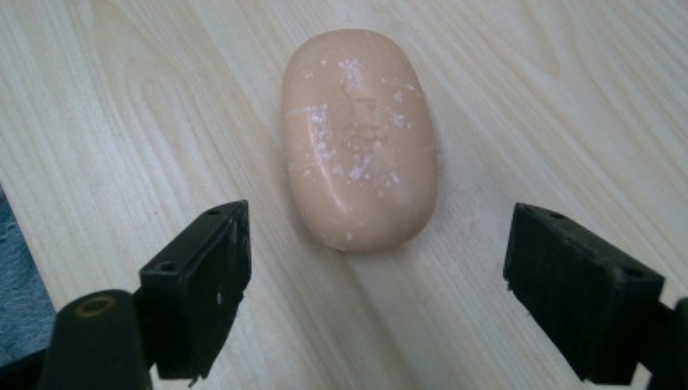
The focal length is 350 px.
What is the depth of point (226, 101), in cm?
16.0
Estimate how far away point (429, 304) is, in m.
0.144
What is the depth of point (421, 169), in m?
0.130
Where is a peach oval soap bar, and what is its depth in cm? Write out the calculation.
Location: (357, 137)
Endpoints: (344, 29), (374, 251)
Apparent span = sqrt((374 - 344)^2 + (251 - 29)^2) = 224 px
Real span: about 9.0 cm
Depth = focal length * real span / apparent span = 350 * 9.0 / 224 = 14.1 cm
